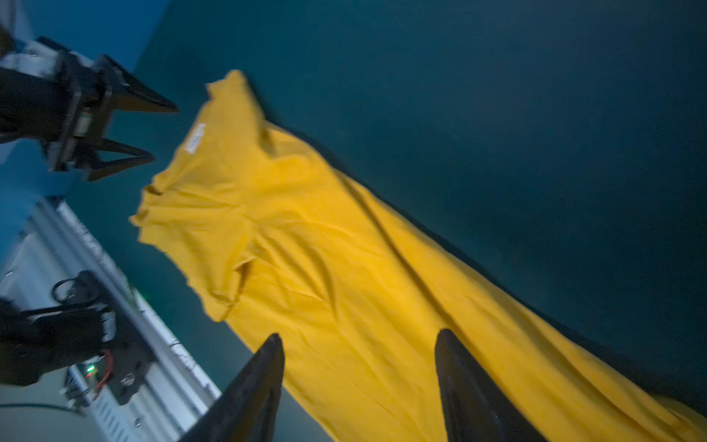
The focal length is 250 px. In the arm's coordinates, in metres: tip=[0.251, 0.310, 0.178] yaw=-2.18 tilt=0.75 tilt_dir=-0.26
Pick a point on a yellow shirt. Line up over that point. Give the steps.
Yellow shirt: pixel (300, 260)
Spot straight below the gripper: (400, 301)
Error right in the image ≈ -0.108 m
Error up in the image ≈ 0.040 m
Image right, in the arm's axes = (cos(yaw), sin(yaw)) = (cos(-2.18), sin(-2.18)) = (-0.572, -0.820)
Image up, in the arm's axes = (-sin(yaw), cos(yaw)) = (0.820, -0.572)
Move = error right × image right + error up × image up = -0.108 × (-0.572, -0.820) + 0.040 × (0.820, -0.572) = (0.095, 0.066) m
New position = tip + move = (0.251, 0.310) + (0.095, 0.066) = (0.346, 0.376) m
Length of the move = √(0.095² + 0.066²) = 0.116 m
Lined up already (within 0.02 m)? 0.116 ≥ 0.02, so no
